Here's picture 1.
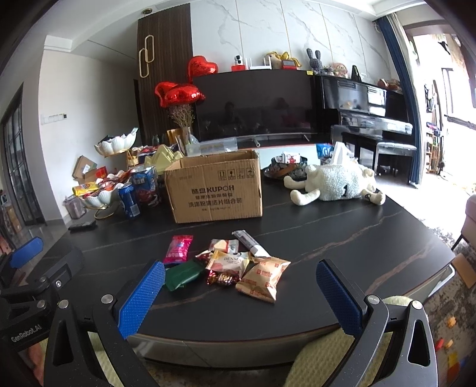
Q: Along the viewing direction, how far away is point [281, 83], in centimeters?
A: 151.8
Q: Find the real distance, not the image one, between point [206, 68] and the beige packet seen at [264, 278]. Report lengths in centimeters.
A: 189.0
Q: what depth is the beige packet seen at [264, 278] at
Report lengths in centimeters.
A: 25.9
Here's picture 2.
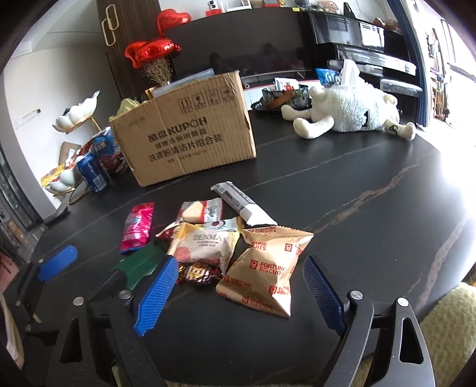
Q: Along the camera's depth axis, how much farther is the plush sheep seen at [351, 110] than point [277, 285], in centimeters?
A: 16.6
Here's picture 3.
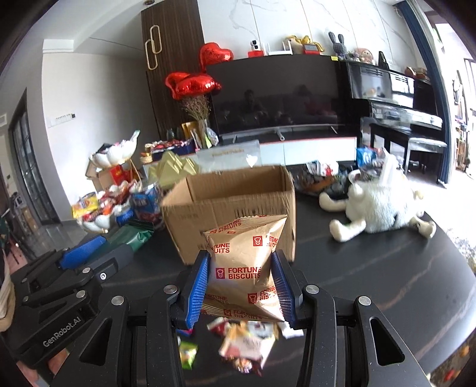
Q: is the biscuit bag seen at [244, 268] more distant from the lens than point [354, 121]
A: no
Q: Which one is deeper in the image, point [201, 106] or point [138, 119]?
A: point [138, 119]
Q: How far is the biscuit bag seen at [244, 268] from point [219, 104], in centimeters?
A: 169.8
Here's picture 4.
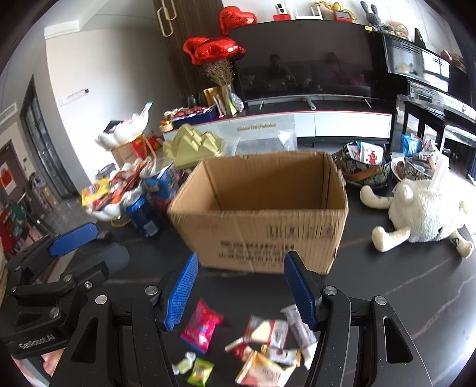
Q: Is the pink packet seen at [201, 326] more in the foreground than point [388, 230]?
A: yes
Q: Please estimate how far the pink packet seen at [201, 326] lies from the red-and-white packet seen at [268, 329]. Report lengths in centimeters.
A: 9.9
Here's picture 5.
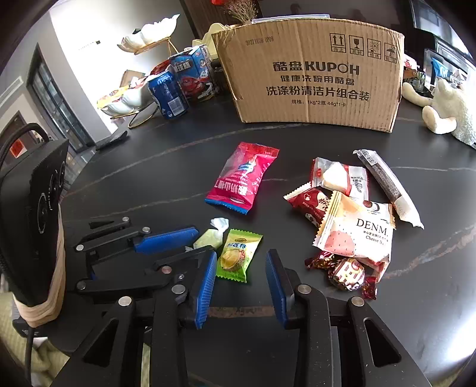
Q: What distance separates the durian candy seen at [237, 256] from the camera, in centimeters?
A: 13.8
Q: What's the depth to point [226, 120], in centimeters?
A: 28.9
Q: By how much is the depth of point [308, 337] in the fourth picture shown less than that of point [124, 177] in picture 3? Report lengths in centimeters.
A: 212.9
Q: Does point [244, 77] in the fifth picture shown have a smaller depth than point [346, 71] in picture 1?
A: yes
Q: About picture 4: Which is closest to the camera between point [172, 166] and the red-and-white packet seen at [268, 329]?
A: red-and-white packet seen at [268, 329]
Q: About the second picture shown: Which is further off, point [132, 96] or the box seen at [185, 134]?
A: point [132, 96]
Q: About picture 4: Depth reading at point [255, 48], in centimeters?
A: 106.9
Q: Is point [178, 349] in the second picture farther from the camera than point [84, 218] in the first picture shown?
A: no
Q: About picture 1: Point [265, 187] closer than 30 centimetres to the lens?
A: no
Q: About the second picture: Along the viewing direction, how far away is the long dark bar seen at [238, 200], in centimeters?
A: 22.2
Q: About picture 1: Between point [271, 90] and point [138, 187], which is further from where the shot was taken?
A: point [271, 90]
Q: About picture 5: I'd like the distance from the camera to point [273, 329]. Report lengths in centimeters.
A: 10.9
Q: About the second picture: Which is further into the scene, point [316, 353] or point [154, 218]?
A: point [154, 218]
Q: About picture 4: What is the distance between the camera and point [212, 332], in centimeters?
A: 23.2
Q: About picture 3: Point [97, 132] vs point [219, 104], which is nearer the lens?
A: point [219, 104]
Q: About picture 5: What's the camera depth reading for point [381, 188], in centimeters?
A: 14.4
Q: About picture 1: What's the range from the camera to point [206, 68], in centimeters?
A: 141.1
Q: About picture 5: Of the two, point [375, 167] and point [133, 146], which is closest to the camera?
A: point [375, 167]
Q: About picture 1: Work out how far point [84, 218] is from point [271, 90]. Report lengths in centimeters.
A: 183.7
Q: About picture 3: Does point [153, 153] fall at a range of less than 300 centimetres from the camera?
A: yes
